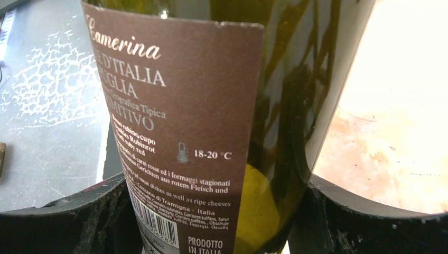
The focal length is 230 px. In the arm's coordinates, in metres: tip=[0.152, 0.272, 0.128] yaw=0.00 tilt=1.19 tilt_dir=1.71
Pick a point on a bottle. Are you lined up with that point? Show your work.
Bottle: pixel (223, 80)
Spot straight below the gripper: (218, 160)
Offset right in the picture ≈ 0.037 m
Offset up in the picture ≈ -0.002 m
Picture right, in the arm's axes = (cos(yaw), sin(yaw)) = (cos(0.00), sin(0.00)) = (1.000, 0.000)
Picture up, in the arm's axes = (-sin(yaw), cos(yaw)) = (0.000, 1.000)
Move = offset right · picture right + offset up · picture up = 0.037 · (1.000, 0.000) + (-0.002) · (0.000, 1.000) = (0.037, -0.002) m
New position = tip + move = (0.152, 0.272) + (0.037, -0.002) = (0.189, 0.270) m
Distance to move = √(0.037² + (-0.002)²) = 0.037 m
Lined up (within 0.02 m)? 0.037 ≥ 0.02, so no
